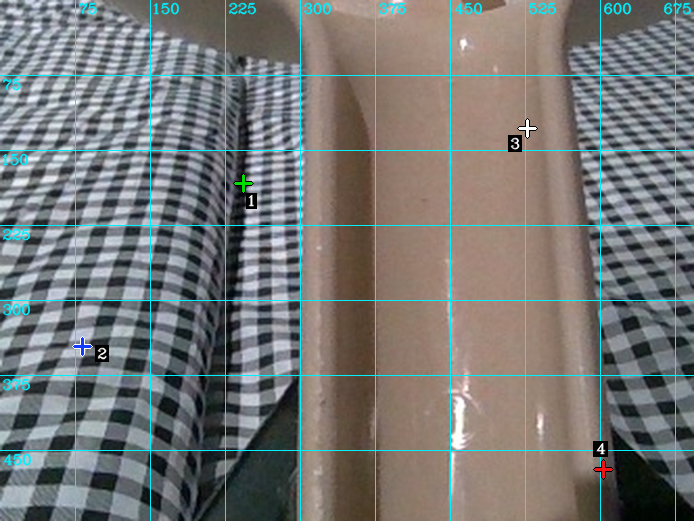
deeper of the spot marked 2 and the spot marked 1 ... the spot marked 1
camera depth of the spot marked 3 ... 9 cm
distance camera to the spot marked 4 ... 7 cm
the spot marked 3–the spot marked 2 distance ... 38 cm
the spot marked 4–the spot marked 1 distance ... 72 cm
